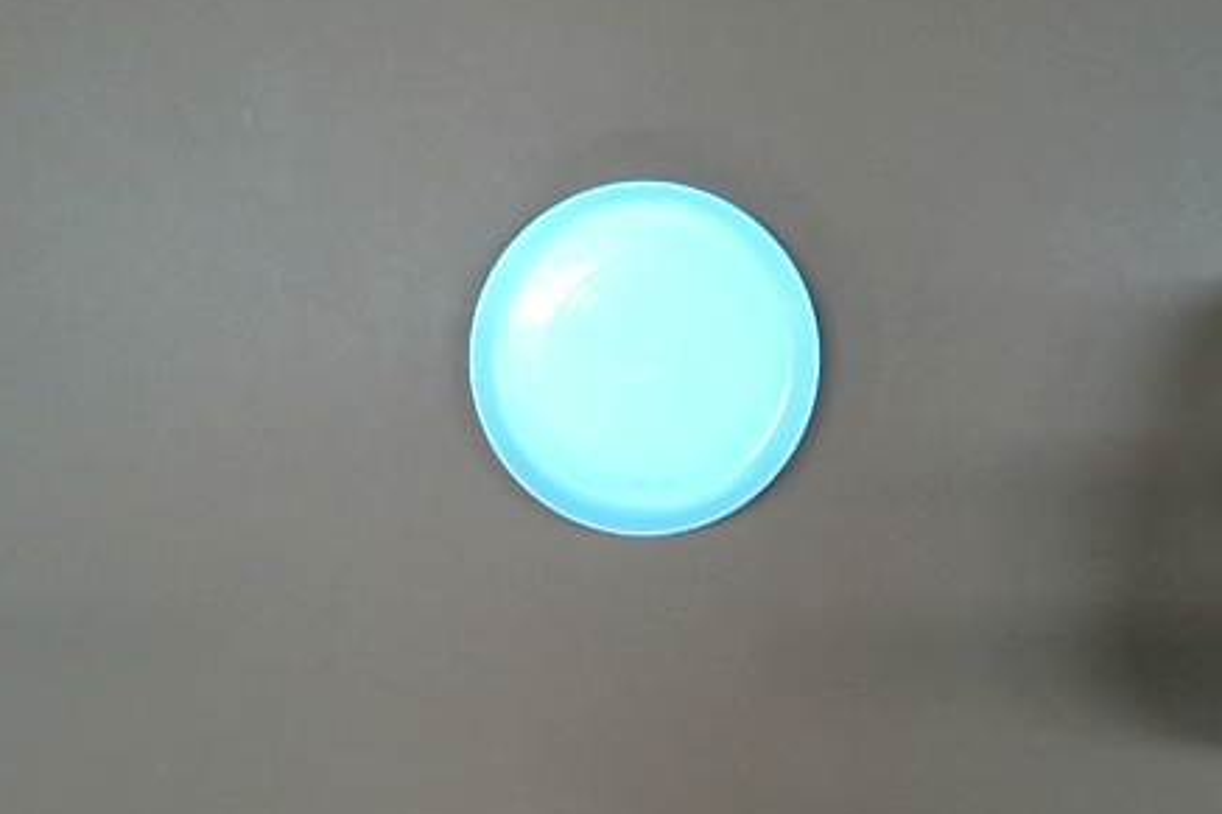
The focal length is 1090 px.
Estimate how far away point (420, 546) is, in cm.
61.4
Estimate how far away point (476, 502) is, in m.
0.608
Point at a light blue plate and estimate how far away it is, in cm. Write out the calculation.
Location: (647, 328)
Opposite edges: (644, 183), (644, 535)
Size in pixels = 535 - 183 = 352 px
Actual size: about 18.5 cm
Distance = focal length * actual size / size in pixels = 1090 * 18.5 / 352 = 57.3 cm
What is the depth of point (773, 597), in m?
0.607
